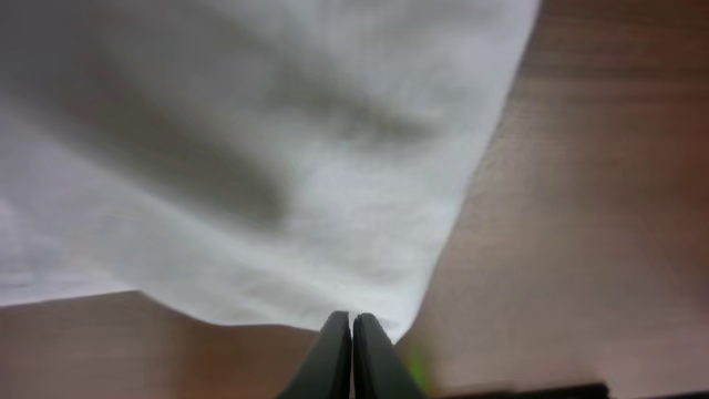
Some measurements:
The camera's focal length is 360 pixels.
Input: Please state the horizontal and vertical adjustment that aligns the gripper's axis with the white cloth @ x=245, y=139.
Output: left: 4 cm and up: 3 cm
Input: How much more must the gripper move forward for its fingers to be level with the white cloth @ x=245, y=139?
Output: 6 cm
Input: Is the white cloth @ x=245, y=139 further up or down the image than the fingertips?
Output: up
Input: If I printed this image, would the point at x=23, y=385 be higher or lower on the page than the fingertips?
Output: lower
